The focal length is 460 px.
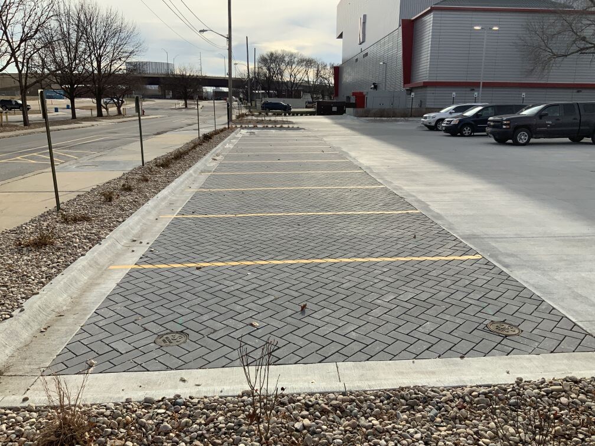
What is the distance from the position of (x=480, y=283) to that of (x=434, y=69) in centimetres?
4813

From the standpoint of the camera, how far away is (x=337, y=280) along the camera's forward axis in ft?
17.2

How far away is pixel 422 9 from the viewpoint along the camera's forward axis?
181 feet

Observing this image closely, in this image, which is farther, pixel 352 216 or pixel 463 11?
pixel 463 11

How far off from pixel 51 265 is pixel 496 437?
4.79 m

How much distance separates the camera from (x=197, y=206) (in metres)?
9.01

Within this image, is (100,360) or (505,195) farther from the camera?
(505,195)

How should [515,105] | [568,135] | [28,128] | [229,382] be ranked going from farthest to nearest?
[28,128]
[515,105]
[568,135]
[229,382]

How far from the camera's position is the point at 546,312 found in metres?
4.40

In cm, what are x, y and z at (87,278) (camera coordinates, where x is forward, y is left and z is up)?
(525, 238, -63)

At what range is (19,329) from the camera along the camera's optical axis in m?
3.92

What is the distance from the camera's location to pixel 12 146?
851 inches

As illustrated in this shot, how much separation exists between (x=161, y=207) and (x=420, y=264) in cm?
527

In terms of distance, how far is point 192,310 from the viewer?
4477 mm

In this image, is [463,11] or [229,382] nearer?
[229,382]

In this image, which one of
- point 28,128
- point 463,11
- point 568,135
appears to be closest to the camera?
point 568,135

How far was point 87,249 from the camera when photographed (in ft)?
19.4

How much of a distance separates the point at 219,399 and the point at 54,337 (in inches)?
72.3

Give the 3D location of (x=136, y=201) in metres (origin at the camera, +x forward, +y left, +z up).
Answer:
(8.80, 3.06, 0.41)

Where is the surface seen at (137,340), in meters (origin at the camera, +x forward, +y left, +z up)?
(3.93, 1.36, -1.00)

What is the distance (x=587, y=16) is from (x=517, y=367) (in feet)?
165

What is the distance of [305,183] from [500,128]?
12667mm

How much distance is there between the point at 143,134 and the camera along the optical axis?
95.6 ft
